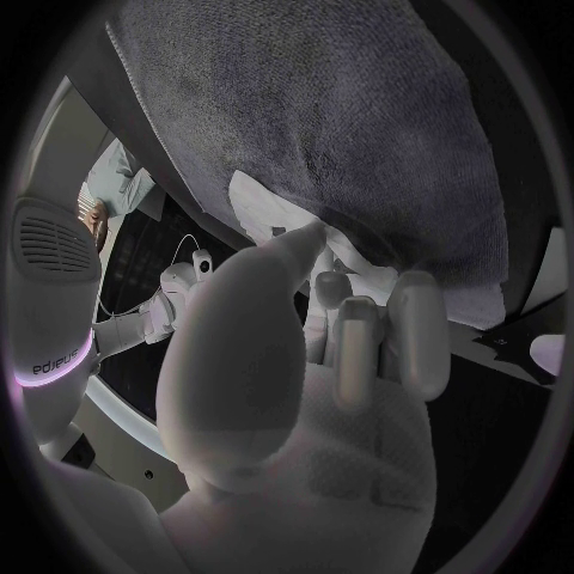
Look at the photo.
Which is farther from the spot the photo was taken from, point (371, 133) or point (250, 238)?
Answer:
point (250, 238)
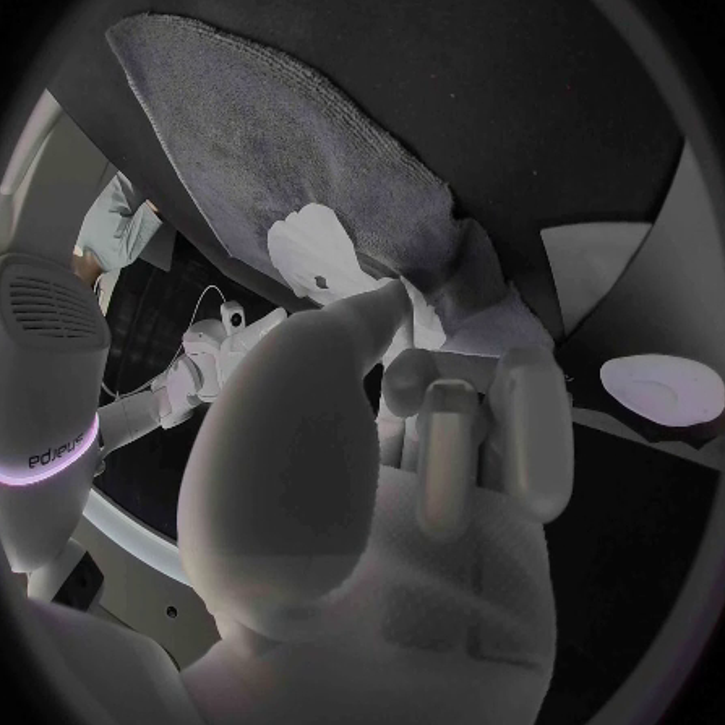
Which is farther from the spot the photo was taken from, point (331, 216) or point (545, 294)?
Answer:
point (331, 216)
